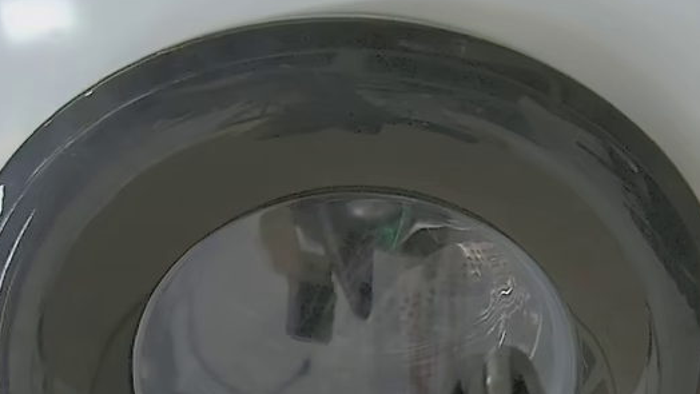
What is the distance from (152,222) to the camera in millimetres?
375

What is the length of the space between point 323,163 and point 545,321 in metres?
0.183

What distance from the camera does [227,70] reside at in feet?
1.052

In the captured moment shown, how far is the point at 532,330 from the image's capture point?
415 mm

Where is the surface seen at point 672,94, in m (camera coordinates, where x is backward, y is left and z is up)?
(-0.340, -0.176, 0.057)

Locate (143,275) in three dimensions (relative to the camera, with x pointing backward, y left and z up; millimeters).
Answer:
(-398, 114, -46)

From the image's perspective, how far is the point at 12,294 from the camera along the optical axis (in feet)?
1.258

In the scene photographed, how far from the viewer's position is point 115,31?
34.0 centimetres

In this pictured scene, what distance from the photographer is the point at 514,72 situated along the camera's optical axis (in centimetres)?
31.6

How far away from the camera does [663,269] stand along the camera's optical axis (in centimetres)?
37.1

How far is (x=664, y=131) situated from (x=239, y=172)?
9.14 inches

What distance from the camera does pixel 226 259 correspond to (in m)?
0.409

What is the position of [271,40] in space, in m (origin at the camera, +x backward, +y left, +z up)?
(-0.316, 0.033, 0.070)

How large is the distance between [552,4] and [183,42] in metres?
0.175

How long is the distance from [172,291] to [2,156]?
11.2 cm

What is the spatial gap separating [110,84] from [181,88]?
1.30 inches

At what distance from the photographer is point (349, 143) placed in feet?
1.117

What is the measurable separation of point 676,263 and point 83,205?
33.2 centimetres
